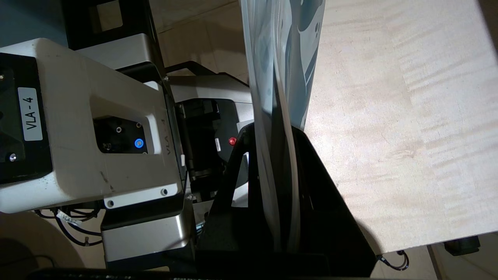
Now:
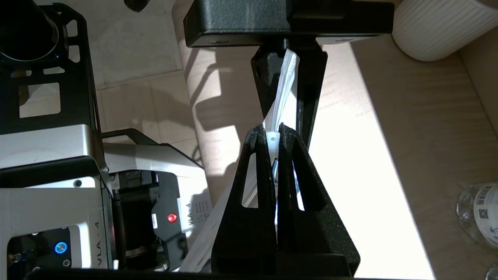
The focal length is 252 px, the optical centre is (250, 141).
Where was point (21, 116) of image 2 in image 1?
[94, 32]
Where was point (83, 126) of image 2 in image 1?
[142, 35]
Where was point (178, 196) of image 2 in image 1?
[237, 121]
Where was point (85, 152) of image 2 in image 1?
[147, 59]
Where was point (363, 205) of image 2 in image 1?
[431, 63]
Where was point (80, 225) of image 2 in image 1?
[149, 117]
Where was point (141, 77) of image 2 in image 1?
[195, 15]
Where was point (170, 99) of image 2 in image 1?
[225, 34]
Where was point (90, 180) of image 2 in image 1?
[154, 83]
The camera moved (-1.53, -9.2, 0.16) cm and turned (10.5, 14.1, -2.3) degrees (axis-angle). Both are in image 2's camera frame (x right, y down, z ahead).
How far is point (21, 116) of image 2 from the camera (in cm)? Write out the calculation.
Same point in image 1: (94, 32)
Lens distortion: small
With the camera's turn undone = (94, 32) rotated by (-10.5, -14.1, 2.3) degrees = (11, 59)
Parallax in y = 59 - 116 = -57 px
Pixels from centre = 59 - 141 = -82 px
Depth = (focal length × move down - pixels from centre × move ahead) / parallax = (252 × (-9.2) - (-82) × 0.16) / (-57) = (-2318.4 - (-13.12)) / (-57) = -2305.28 / (-57) = 40.4 cm
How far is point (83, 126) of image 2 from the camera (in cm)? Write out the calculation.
Same point in image 1: (142, 35)
Lens distortion: small
With the camera's turn undone = (142, 35) rotated by (-10.5, -14.1, 2.3) degrees = (73, 69)
Parallax in y = 69 - 126 = -57 px
Pixels from centre = 69 - 141 = -72 px
Depth = (focal length × move down - pixels from centre × move ahead) / parallax = (252 × (-9.2) - (-72) × 0.16) / (-57) = (-2318.4 - (-11.52)) / (-57) = -2306.88 / (-57) = 40.5 cm
